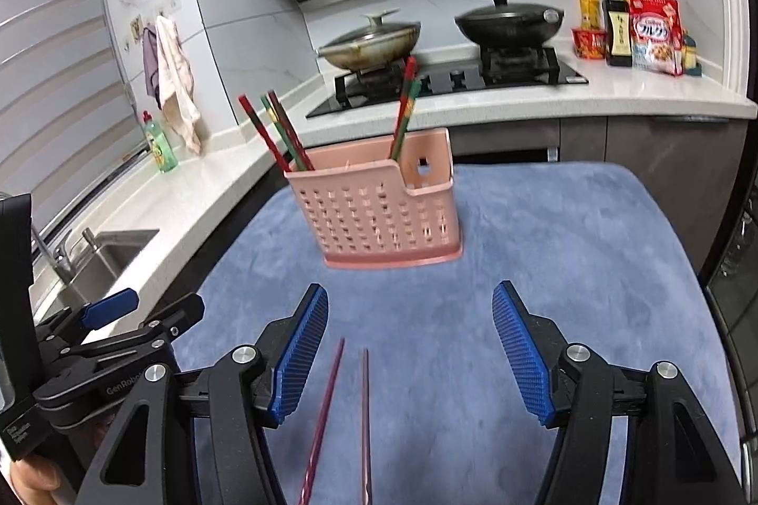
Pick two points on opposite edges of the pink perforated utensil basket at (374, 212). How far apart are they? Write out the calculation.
Physical size: about 15.9 cm
Edges: (365, 139), (382, 267)
Size in pixels = sqrt((382 - 365)^2 + (267 - 139)^2) = 129 px
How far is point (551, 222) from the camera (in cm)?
40.9
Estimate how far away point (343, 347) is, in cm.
31.7
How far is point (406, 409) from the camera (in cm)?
25.0
